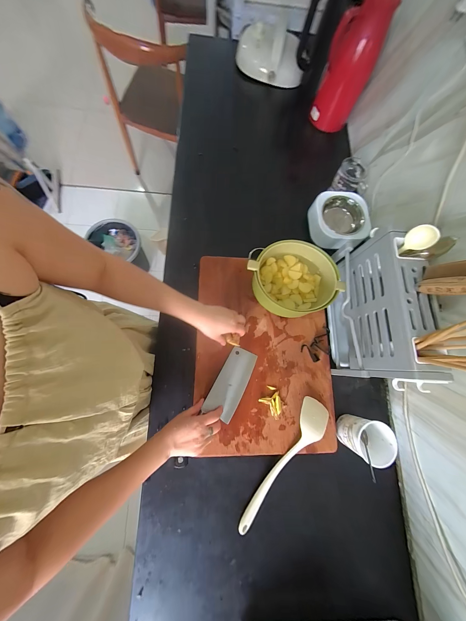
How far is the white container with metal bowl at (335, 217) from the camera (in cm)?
63.8
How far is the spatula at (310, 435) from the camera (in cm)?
48.2
